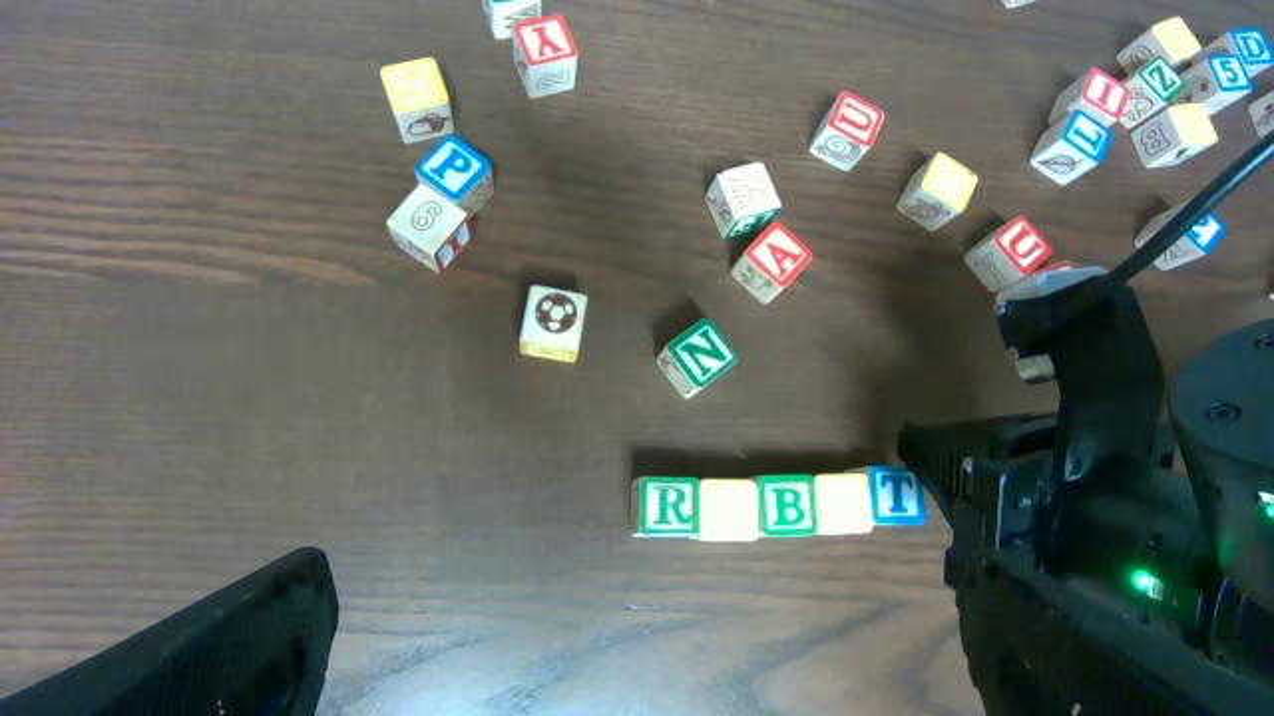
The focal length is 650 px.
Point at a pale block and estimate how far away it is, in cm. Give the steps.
Pixel: (727, 496)
Endpoints: (729, 480), (729, 541)
Apparent span = 541 - 480 = 61 px
Actual span ~ 3.0 cm
Distance from the camera = focal length * actual span / apparent span = 650 * 3.0 / 61 = 32.0 cm
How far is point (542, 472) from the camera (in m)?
0.339
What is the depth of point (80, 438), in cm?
30.8
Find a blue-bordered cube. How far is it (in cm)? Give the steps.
Pixel: (452, 170)
Endpoints: (428, 151), (488, 196)
Apparent span = sqrt((488 - 428)**2 + (196 - 151)**2) = 75 px
Actual span ~ 3.8 cm
Distance from the camera = focal length * actual span / apparent span = 650 * 3.8 / 75 = 32.9 cm
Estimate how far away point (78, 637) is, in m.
0.289
